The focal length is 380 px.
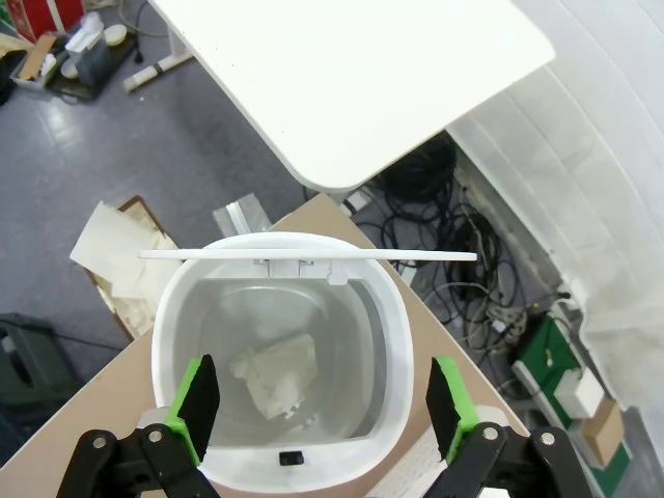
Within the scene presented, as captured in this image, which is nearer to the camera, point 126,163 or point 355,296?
point 355,296

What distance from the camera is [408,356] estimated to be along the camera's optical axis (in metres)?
0.197

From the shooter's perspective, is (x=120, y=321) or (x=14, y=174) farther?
(x=14, y=174)

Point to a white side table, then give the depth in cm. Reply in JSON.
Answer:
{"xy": [343, 74], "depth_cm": 39.9}

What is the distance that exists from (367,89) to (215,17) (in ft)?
0.694

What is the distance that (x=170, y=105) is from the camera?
1.266m

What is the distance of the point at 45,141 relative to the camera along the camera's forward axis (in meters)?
1.104

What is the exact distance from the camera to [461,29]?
47.7 cm

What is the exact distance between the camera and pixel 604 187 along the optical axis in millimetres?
1009

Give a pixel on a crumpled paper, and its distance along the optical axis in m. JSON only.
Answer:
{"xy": [275, 374], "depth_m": 0.291}

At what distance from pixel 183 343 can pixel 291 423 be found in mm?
125

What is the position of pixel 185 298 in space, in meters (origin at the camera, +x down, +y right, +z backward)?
(0.020, -0.074, -0.181)

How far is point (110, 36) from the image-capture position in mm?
1190

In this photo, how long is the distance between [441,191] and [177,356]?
138.0 centimetres

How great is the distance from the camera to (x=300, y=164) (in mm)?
359

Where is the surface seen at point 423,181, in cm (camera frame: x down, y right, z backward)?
(-28.5, 34.0, -134.3)

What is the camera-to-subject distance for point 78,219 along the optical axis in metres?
1.089

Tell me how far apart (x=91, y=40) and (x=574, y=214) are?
74.22 inches

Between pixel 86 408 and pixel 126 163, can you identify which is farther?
pixel 126 163

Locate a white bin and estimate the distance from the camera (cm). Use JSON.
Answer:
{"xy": [172, 321], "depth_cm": 17.3}
